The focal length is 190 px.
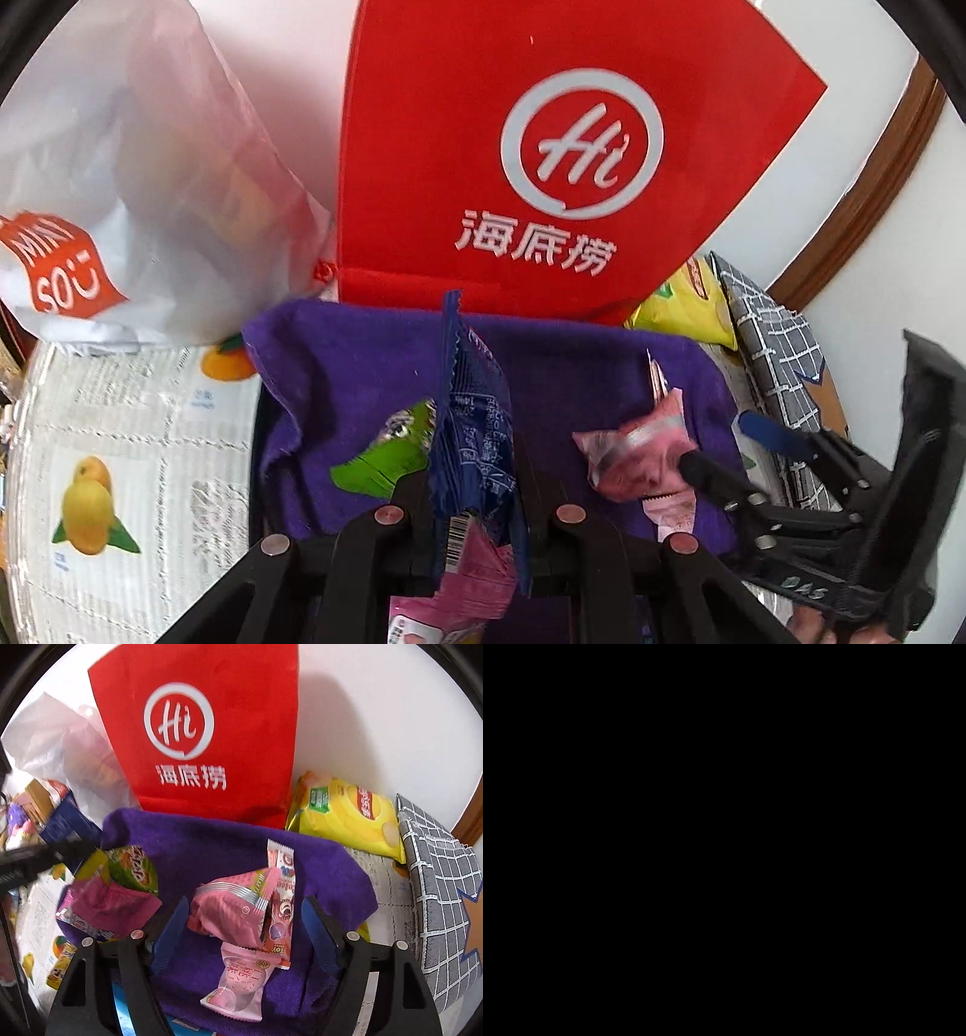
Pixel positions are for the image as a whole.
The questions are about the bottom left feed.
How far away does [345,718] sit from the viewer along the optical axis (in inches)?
7.47

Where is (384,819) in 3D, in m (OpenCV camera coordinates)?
(0.197, -0.043, 0.206)

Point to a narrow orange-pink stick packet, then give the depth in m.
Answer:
[281,900], 0.165 m

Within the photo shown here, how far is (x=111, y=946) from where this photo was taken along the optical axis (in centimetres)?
6.1

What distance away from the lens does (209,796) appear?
205 mm

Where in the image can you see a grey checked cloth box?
[438, 885]

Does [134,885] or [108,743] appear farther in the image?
[108,743]

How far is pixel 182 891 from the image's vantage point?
20.0 cm

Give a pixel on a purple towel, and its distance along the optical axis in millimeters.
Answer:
[211,837], 226 millimeters

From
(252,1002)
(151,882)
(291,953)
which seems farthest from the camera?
(151,882)

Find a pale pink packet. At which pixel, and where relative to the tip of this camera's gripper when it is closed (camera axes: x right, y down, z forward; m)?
(242, 985), offset (-0.004, 0.075, -0.006)

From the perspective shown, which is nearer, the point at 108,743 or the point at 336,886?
the point at 336,886

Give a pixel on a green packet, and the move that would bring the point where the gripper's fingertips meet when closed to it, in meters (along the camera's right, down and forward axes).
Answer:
[133,870], offset (-0.130, -0.012, 0.056)

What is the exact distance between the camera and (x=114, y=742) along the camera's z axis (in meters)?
0.163

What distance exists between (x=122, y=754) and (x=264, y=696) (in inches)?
7.40

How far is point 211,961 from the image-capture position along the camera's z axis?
153mm

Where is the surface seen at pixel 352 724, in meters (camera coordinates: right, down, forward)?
(0.157, -0.182, 0.192)

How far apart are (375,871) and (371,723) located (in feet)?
0.712

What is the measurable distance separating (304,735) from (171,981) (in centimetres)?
35.3

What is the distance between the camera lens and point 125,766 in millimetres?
194

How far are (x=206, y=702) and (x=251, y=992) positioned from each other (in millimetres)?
246

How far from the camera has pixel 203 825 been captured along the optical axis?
8.66 inches

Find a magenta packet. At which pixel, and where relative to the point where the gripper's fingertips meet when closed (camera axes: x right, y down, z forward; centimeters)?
(112, 909), offset (-13.1, 2.3, 1.1)
